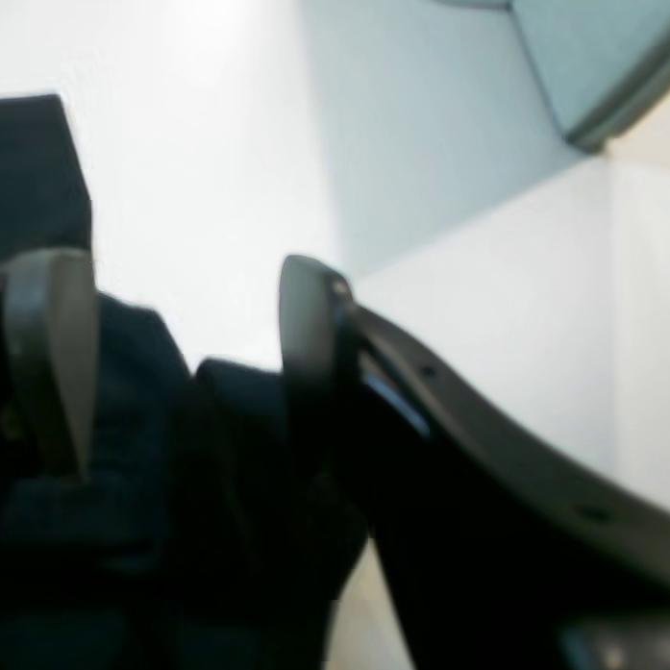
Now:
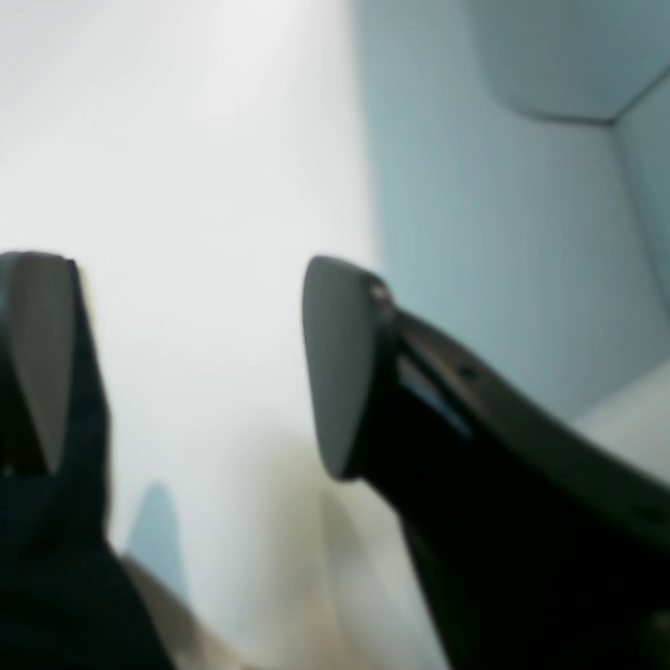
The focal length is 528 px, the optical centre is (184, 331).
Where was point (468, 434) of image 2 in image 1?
on the gripper
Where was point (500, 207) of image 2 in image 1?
[417, 65]
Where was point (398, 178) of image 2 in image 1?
[331, 44]
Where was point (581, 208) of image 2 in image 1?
[484, 67]
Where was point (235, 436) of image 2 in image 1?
[204, 215]
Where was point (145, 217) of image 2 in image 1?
[121, 65]
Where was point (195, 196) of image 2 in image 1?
[162, 52]
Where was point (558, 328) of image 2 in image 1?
[470, 147]
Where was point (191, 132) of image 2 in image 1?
[157, 9]
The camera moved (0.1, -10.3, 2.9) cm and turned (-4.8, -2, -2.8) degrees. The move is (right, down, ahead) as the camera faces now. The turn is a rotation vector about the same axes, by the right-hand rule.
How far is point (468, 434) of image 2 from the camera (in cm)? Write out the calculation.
In image 1: it moves with the camera, so can't triangulate
Estimated depth: about 6.8 cm
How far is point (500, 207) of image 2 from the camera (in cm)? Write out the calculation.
In image 1: (417, 65)
Lens distortion: small
With the camera's turn undone = (417, 65) rotated by (4.8, 2, 2.8) degrees = (466, 15)
Shift in y = 15 - 207 = -192 px
Pixels from centre = 15 - 331 = -316 px
Depth = (focal length * move down - pixels from centre * move ahead) / shift = (528 * (-10.3) - (-316) * 2.9) / (-192) = (-5438.4 - (-916.4)) / (-192) = -4522 / (-192) = 23.6 cm
